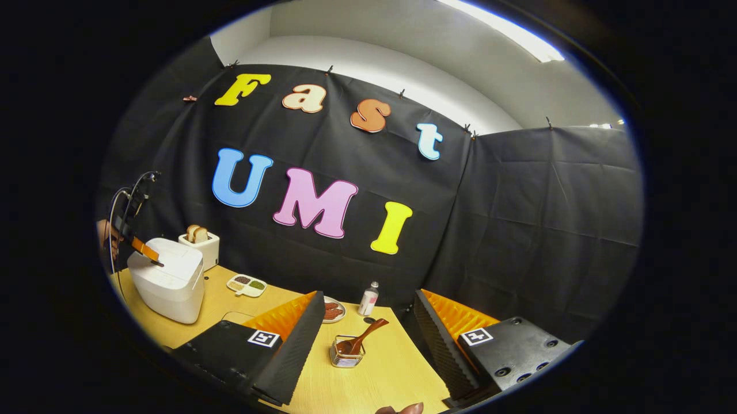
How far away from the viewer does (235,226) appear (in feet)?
2.351

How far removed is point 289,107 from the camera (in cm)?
75.9

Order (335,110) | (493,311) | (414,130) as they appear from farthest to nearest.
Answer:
1. (414,130)
2. (335,110)
3. (493,311)

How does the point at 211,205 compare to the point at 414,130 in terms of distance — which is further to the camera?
the point at 414,130

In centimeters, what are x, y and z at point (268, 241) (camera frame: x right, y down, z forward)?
(-48.2, 16.9, 77.3)

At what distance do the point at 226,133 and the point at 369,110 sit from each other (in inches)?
32.24

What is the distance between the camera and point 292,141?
31.00 inches

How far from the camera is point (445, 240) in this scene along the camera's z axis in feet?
3.385

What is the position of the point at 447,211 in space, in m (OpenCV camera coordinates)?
(0.484, 0.011, 1.089)

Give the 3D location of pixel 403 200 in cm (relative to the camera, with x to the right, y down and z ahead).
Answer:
(18.1, -6.1, 98.5)

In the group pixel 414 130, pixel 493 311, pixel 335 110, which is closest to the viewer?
pixel 493 311

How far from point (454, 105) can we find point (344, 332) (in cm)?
185.5

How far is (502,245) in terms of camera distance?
0.738 metres

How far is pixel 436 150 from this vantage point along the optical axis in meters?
1.100

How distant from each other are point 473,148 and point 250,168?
147.5cm

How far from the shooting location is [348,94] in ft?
2.928

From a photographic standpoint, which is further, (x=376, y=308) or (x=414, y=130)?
(x=414, y=130)

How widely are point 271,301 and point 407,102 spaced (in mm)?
1496

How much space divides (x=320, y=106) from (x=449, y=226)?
109.1cm

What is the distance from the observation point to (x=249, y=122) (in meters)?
0.688

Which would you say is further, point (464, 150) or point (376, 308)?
point (464, 150)

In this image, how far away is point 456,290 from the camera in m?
0.824

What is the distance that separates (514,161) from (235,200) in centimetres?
157.0
